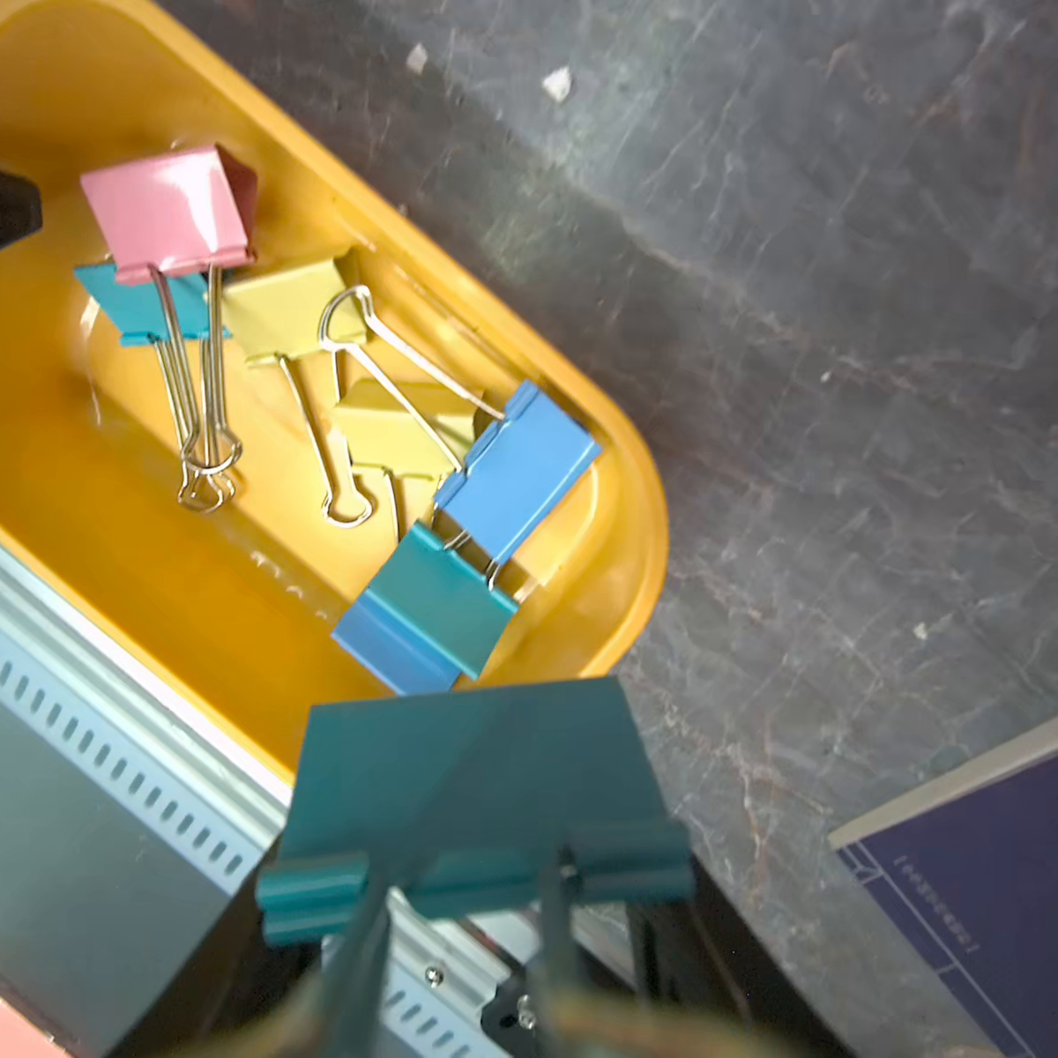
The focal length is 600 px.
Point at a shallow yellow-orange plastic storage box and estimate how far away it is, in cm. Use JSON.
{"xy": [85, 85], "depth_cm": 18.8}
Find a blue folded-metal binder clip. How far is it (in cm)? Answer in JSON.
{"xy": [531, 457], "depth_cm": 19.9}
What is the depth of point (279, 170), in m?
0.217
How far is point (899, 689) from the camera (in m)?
0.224
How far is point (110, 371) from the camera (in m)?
0.256
